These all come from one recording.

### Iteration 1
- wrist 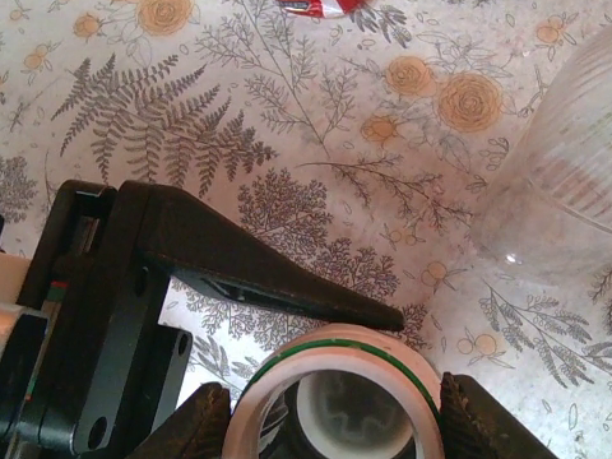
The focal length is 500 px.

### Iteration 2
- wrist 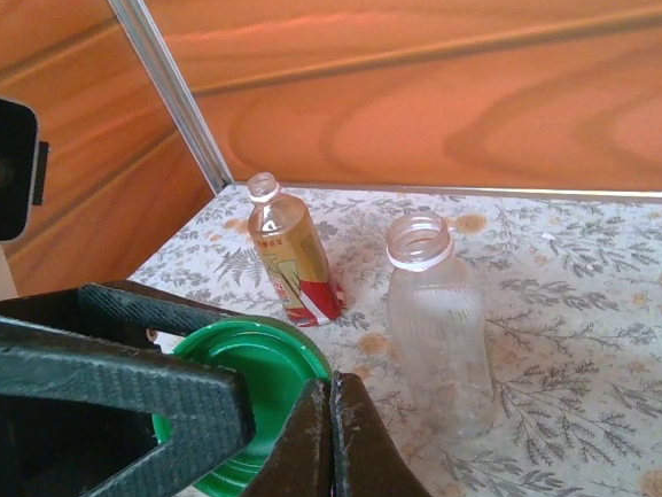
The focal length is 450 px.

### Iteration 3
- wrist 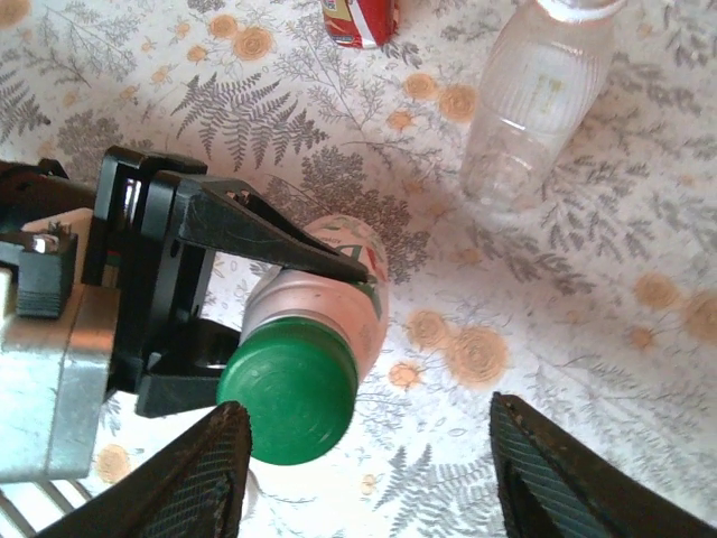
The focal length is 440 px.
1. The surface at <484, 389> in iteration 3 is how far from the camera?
The surface at <484, 389> in iteration 3 is at a depth of 31.9 centimetres.
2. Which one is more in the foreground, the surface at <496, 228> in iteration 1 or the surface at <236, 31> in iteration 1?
Between the surface at <496, 228> in iteration 1 and the surface at <236, 31> in iteration 1, the one more in the foreground is the surface at <496, 228> in iteration 1.
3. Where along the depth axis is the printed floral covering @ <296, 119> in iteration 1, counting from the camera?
From where the picture was taken, the printed floral covering @ <296, 119> in iteration 1 is about 31.1 centimetres away.
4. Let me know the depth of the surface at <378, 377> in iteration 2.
The depth at the surface at <378, 377> in iteration 2 is 43.6 centimetres.
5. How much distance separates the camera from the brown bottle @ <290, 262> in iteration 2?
The depth of the brown bottle @ <290, 262> in iteration 2 is 45.3 centimetres.
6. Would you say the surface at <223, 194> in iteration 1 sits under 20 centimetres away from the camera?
no
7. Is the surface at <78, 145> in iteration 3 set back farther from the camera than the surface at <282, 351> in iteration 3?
yes
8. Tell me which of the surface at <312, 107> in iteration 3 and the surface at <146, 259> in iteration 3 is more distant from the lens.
Of the two, the surface at <312, 107> in iteration 3 and the surface at <146, 259> in iteration 3, the farther is the surface at <312, 107> in iteration 3.
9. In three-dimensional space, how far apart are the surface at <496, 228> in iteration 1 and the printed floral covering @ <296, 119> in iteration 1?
Straight-line distance, the surface at <496, 228> in iteration 1 to the printed floral covering @ <296, 119> in iteration 1: 13.8 centimetres.
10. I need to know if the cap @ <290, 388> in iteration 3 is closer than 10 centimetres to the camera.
no
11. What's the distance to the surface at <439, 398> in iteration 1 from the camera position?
The surface at <439, 398> in iteration 1 appears at a camera distance of 9.3 centimetres.
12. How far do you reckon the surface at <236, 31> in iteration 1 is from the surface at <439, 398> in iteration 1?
distance from the surface at <236, 31> in iteration 1 to the surface at <439, 398> in iteration 1 is roughly 29.9 centimetres
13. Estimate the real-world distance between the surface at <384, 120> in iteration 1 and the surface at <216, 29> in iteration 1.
Taking depth into account, the surface at <384, 120> in iteration 1 and the surface at <216, 29> in iteration 1 are 13.2 centimetres apart.
